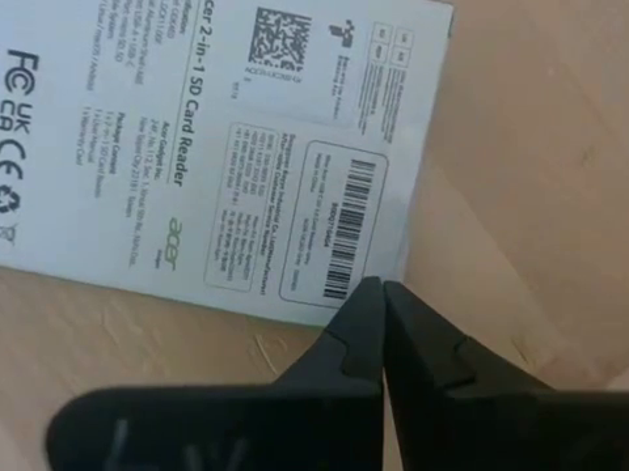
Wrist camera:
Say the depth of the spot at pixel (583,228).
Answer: 11.2 cm
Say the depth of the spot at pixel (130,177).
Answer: 10.2 cm
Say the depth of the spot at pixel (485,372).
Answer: 6.1 cm
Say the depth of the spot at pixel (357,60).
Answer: 9.8 cm
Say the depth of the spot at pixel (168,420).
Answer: 3.6 cm
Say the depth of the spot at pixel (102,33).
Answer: 10.1 cm
